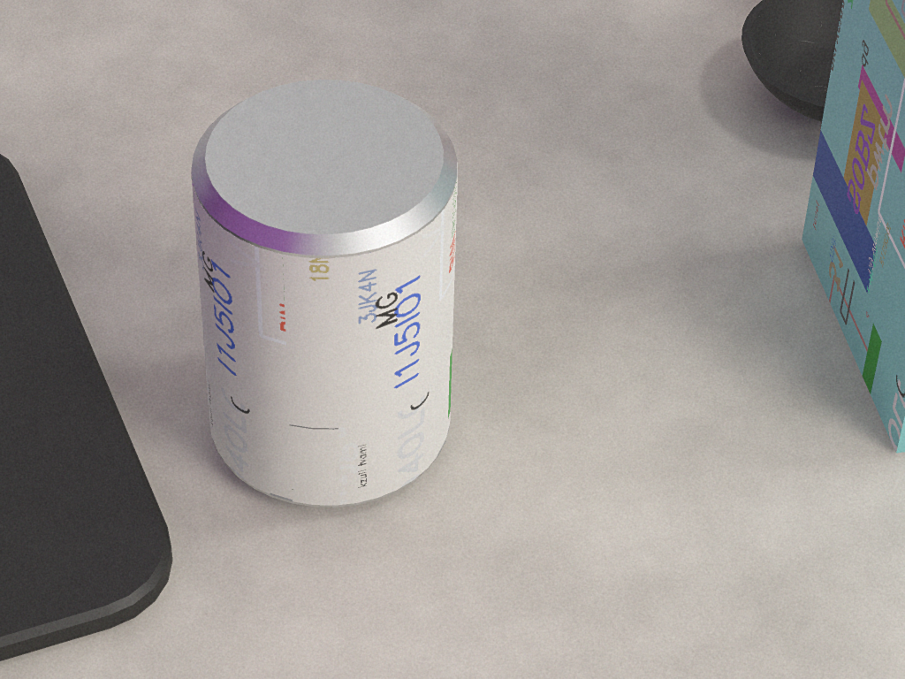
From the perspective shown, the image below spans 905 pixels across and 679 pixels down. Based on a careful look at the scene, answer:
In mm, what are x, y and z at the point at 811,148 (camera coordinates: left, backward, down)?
(-127, -826, -67)

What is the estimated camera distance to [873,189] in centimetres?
71.3

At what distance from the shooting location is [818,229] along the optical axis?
0.771m

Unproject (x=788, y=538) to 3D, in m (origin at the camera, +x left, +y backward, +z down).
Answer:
(-0.100, -0.698, 0.059)

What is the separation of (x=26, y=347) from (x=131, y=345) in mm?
35

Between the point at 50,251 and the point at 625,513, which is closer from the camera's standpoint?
the point at 625,513

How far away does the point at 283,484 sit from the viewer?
2.273 feet

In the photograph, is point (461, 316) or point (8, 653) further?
point (461, 316)

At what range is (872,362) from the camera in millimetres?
734

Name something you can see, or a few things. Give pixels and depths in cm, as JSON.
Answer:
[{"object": "can", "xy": [327, 289], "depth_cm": 63.4}]

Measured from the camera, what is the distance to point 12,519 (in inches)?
26.90

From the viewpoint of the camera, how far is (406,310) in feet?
2.136

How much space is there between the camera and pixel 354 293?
63.6cm

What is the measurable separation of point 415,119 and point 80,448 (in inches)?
5.72

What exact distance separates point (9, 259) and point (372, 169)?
17.0 centimetres

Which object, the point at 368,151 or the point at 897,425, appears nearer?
the point at 368,151

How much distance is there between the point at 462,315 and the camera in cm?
76.2

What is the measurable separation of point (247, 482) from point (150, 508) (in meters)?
0.032
